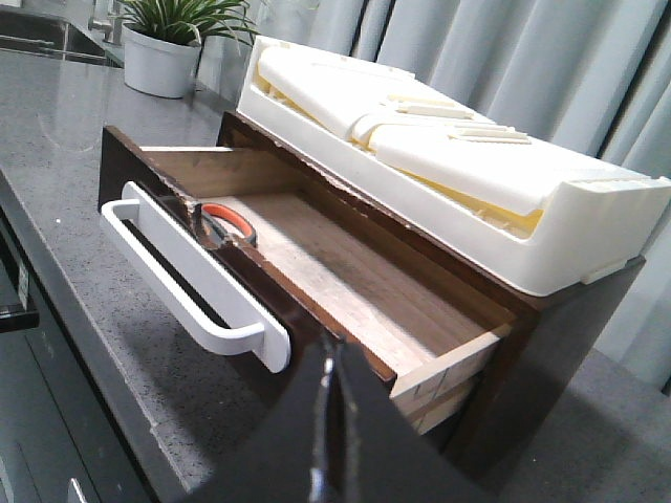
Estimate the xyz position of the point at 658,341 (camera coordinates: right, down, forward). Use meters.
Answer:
(0.417, 0.130, 0.664)

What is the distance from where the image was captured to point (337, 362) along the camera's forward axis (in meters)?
0.102

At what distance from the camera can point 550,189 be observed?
30.2 centimetres

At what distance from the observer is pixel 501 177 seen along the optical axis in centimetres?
32.2

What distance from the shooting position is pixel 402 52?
0.867 meters

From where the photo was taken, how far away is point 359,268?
46.4 centimetres

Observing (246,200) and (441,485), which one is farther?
(246,200)

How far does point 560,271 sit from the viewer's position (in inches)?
12.67

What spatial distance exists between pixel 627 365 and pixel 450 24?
0.580 m

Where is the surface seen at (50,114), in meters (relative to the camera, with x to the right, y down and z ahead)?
(-0.459, -0.204, 0.850)

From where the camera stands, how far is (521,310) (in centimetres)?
31.0

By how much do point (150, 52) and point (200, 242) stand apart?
0.886 m

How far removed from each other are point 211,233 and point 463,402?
0.197 metres

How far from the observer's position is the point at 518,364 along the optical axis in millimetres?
321

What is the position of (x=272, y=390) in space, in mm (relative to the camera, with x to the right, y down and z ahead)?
(-33, 84, 288)

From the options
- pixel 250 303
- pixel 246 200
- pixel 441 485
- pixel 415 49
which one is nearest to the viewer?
pixel 441 485

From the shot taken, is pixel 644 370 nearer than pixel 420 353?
No

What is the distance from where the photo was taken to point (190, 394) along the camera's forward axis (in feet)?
1.397

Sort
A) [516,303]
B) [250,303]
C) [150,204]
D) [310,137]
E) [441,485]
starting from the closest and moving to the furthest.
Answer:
[441,485], [250,303], [516,303], [150,204], [310,137]

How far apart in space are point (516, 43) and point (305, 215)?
1.531 ft

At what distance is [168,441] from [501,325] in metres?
0.256

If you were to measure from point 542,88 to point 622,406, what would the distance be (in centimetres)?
42.8

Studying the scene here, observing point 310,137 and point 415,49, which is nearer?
point 310,137
